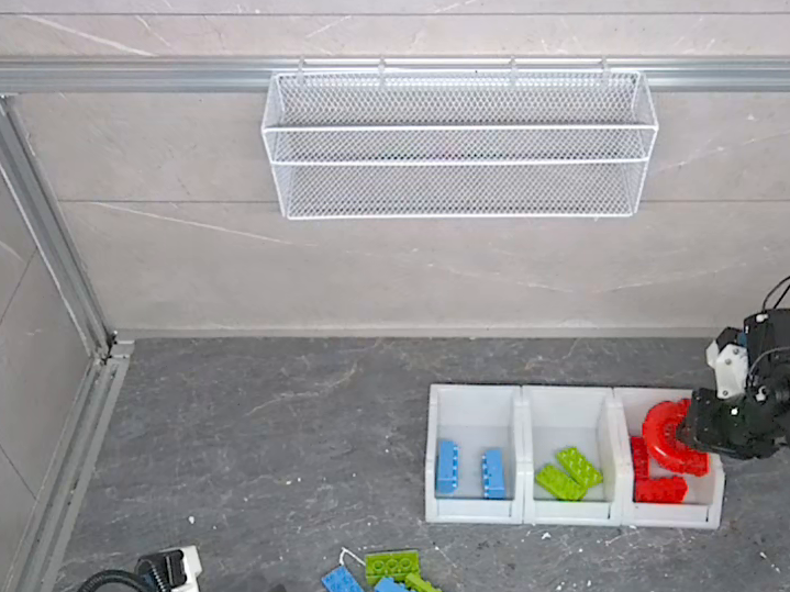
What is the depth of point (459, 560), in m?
0.989
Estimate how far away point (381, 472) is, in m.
1.071
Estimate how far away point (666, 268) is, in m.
1.183
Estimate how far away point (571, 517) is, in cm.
99.3
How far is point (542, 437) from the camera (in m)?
1.112
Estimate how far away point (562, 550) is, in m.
1.000
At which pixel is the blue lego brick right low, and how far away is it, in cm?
(494, 475), 103.1 cm
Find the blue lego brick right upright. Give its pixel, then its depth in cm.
(448, 453), 105.1 cm
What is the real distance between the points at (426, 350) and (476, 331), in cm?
9.8
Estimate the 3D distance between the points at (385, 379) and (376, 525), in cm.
25.0
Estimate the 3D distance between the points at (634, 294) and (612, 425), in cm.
28.3
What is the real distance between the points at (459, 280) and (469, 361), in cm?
12.2
